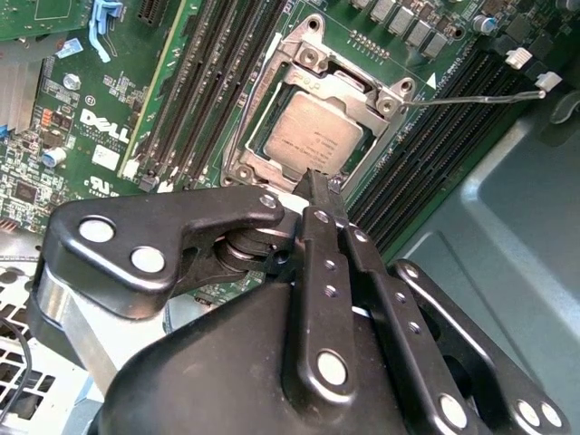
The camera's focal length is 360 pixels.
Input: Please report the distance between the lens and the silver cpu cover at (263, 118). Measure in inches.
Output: 7.3
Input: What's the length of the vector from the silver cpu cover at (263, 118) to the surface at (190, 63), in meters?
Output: 0.043
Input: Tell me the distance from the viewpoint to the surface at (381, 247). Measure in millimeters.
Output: 231
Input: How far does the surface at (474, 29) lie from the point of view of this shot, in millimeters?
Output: 168
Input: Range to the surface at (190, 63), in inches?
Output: 6.8
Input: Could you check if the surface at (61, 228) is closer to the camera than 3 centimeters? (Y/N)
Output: N
